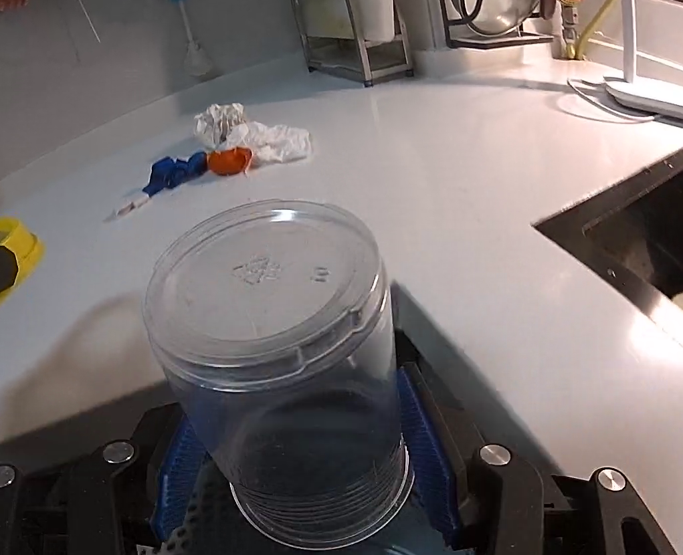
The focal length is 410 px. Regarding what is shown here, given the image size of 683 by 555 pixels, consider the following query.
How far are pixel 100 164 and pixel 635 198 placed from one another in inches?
25.78

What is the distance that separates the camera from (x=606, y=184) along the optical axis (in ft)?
0.845

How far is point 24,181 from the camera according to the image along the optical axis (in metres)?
0.558

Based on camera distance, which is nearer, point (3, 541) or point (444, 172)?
point (3, 541)

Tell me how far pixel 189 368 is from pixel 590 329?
0.576 feet

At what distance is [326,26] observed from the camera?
1.834ft

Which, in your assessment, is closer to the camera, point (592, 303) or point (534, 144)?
point (592, 303)

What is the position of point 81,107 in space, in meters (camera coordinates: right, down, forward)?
(-0.436, -0.293, 0.555)

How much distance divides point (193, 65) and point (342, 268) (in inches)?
26.31

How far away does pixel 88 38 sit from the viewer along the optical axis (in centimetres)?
49.9

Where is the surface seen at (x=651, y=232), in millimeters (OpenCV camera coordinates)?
(217, -31, 226)

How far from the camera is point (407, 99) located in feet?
1.505

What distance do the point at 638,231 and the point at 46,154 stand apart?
2.662 ft

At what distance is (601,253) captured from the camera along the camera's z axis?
0.205 m

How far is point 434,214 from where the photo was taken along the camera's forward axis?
261 millimetres

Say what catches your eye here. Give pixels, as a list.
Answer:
- clear plastic cup [284, 359]

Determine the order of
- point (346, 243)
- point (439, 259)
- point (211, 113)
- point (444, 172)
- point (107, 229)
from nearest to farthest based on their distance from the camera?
point (346, 243), point (439, 259), point (444, 172), point (107, 229), point (211, 113)

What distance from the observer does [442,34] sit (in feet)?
1.601
